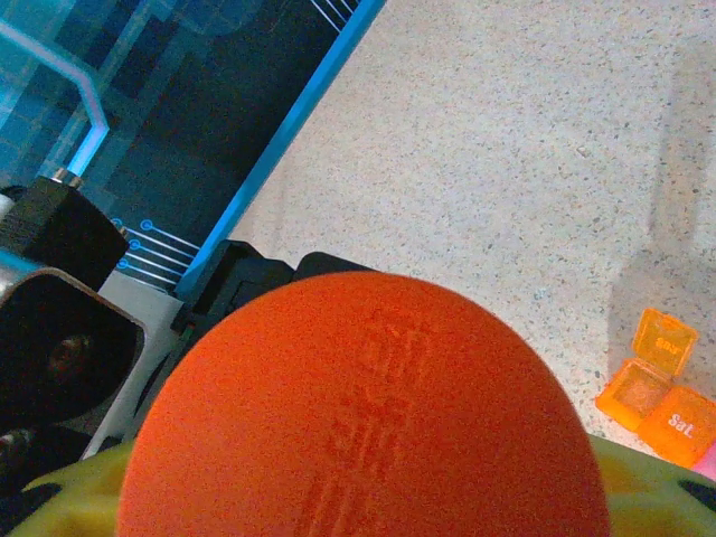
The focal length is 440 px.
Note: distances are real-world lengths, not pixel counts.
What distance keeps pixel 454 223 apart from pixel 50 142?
53.0 centimetres

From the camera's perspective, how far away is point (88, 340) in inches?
3.15

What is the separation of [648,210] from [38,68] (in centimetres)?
66.8

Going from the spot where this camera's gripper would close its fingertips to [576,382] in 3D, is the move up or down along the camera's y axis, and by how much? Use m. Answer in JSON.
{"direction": "down", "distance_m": 0.041}

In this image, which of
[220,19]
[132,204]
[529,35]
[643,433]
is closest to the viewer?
[643,433]

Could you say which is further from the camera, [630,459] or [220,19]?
[220,19]

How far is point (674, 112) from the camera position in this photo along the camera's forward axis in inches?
12.87

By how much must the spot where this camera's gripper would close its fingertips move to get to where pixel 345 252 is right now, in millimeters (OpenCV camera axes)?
(-18, -58, 405)

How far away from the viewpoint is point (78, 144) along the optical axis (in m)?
0.584

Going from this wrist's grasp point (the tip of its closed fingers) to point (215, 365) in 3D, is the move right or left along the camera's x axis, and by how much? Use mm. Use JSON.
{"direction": "left", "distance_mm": 19}

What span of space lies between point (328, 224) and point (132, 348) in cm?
45.2

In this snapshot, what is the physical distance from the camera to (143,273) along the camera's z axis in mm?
712

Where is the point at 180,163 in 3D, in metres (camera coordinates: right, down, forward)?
(-0.275, -0.168, 0.669)

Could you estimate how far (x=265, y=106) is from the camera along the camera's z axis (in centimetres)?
70.5

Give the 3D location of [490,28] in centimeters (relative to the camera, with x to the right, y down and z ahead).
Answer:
(14.6, -27.3, 48.5)

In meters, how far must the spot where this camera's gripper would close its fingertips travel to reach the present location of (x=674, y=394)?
0.239

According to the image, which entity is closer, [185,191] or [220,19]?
[220,19]

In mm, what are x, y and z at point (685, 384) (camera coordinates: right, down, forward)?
(199, 68, 264)

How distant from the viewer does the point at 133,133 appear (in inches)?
24.22

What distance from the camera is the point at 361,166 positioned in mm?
538

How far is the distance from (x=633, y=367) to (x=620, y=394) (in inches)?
0.74

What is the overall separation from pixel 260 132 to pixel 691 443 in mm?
677

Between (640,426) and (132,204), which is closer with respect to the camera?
(640,426)

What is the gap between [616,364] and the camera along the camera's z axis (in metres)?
0.290

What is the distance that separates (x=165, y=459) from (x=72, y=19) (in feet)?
2.182

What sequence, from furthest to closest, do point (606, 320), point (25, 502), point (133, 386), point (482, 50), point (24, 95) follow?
point (24, 95)
point (482, 50)
point (606, 320)
point (133, 386)
point (25, 502)

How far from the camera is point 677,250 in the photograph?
293mm
